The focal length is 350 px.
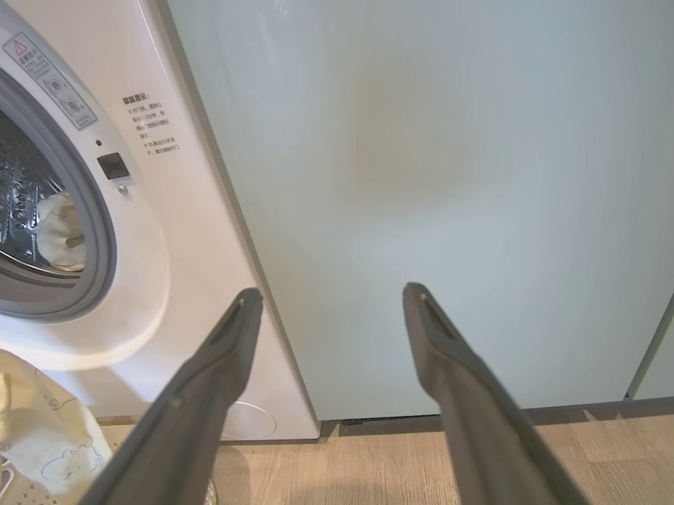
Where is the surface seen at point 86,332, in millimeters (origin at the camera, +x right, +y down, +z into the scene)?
(-338, 109, 449)

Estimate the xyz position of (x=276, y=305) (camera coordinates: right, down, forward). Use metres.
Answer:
(-0.066, 0.059, 0.374)

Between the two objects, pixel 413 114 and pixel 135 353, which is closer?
pixel 413 114

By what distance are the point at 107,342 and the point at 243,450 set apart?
0.933ft

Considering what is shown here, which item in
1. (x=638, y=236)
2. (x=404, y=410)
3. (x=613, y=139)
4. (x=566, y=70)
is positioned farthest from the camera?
(x=404, y=410)

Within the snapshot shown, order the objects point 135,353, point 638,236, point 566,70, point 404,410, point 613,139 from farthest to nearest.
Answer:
point 404,410
point 135,353
point 638,236
point 613,139
point 566,70

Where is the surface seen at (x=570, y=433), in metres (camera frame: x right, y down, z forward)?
(0.350, 0.273, 0.501)

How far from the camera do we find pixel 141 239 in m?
0.355

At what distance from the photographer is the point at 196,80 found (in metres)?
0.251

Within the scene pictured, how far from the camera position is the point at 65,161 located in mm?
309

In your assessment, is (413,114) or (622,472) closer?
(413,114)

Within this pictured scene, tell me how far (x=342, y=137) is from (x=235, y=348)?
0.220 metres

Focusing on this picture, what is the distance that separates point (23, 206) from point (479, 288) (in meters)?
0.639

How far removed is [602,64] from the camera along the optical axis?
232 mm

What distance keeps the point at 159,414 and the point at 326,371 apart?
15.15 inches

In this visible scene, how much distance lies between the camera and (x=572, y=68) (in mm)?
235

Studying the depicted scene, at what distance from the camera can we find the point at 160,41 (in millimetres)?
237

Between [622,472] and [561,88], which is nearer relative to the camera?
[561,88]

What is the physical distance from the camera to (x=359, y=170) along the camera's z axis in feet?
0.932

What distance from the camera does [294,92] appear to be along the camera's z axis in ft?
0.831

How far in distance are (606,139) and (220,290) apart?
0.374 m

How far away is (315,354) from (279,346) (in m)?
0.045

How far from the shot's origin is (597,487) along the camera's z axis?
43.6 centimetres
